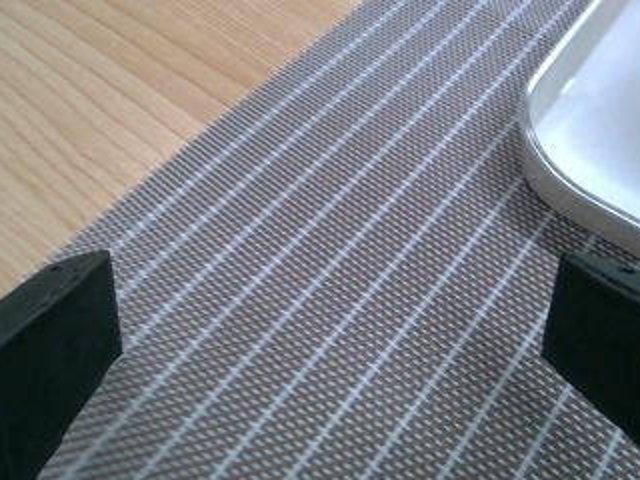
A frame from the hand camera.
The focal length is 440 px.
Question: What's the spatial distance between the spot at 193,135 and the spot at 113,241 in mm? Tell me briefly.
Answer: It's about 44 mm.

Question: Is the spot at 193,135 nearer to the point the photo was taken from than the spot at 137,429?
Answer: no

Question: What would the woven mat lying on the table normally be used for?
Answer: It normally protects a table surface and gives dishes a place to sit.

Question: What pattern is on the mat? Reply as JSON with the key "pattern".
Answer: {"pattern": "stripes"}

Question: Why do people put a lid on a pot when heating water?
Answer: A lid traps heat and steam, so the water boils faster.

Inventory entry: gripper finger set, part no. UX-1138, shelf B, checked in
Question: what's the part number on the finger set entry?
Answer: UX-1138

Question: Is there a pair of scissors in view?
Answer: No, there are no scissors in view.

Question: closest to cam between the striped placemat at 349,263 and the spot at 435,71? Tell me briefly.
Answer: The striped placemat at 349,263 is closer to the camera.

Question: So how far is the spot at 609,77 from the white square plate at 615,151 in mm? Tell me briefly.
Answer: It's about 33 mm.

